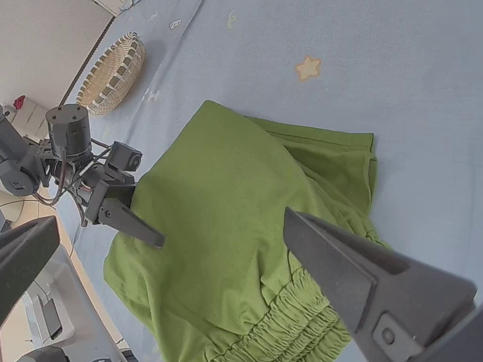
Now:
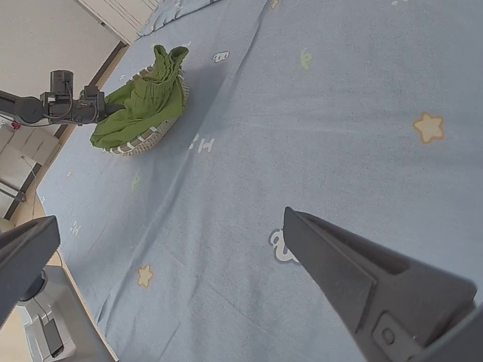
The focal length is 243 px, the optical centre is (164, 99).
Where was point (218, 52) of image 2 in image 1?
[174, 20]
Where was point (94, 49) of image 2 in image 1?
[86, 25]
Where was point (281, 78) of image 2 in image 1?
[211, 37]
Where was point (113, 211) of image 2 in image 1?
hidden
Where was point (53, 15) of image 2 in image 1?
out of view
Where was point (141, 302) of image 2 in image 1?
hidden
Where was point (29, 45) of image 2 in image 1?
[24, 28]
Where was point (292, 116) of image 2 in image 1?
[212, 66]
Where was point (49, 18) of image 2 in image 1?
out of view
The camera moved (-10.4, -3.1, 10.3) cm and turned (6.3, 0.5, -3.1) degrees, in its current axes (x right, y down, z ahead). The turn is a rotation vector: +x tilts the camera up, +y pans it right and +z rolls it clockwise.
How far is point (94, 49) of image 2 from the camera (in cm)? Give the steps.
In image 1: (86, 25)
Lens distortion: small
Without the rotation = (86, 25) rotated by (-6.3, -0.5, 3.1) degrees = (89, 49)
Parallax in x = 89 − 94 = -5 px, too small to triangulate
Depth ≈ 361.7 cm
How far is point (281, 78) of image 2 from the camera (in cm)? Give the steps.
In image 1: (211, 37)
Lens distortion: too large to triangulate
Depth ≈ 39.0 cm
